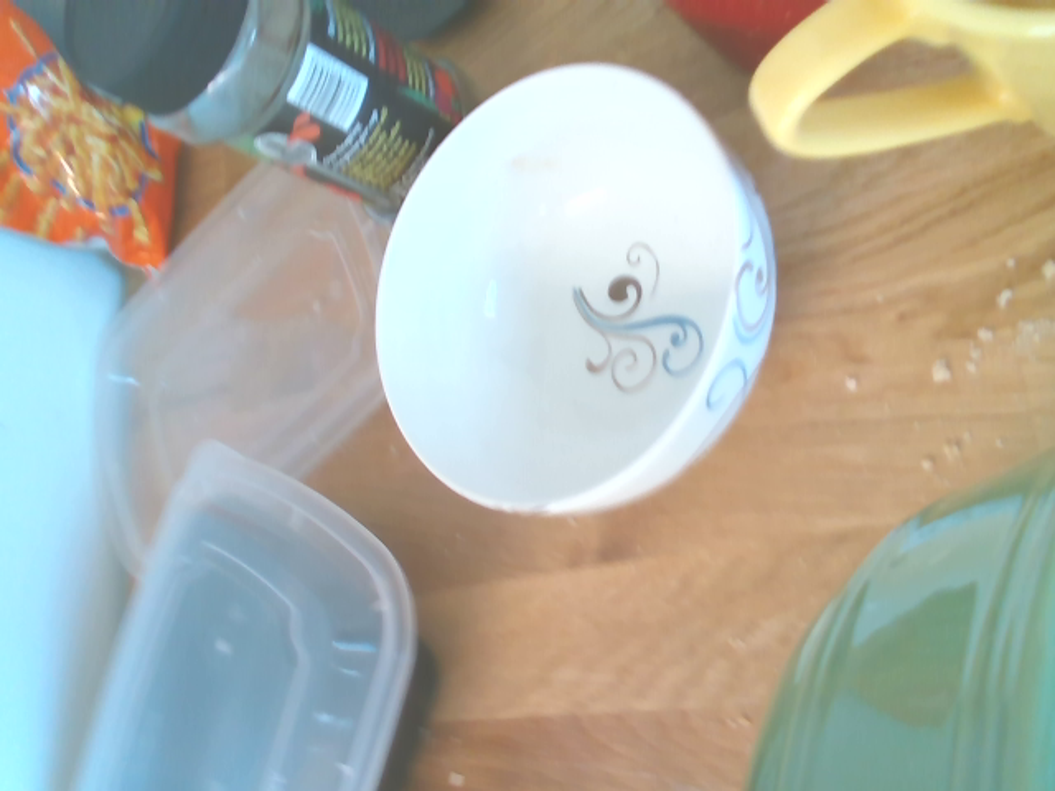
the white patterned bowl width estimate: 137 millimeters
